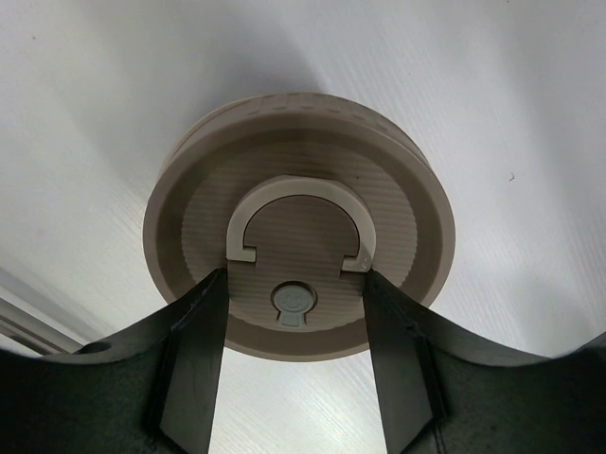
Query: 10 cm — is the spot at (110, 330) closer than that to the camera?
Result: No.
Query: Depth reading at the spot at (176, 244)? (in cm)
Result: 13.8 cm.
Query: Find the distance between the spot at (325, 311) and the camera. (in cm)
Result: 14.9 cm.
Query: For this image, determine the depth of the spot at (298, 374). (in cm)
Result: 26.9 cm.
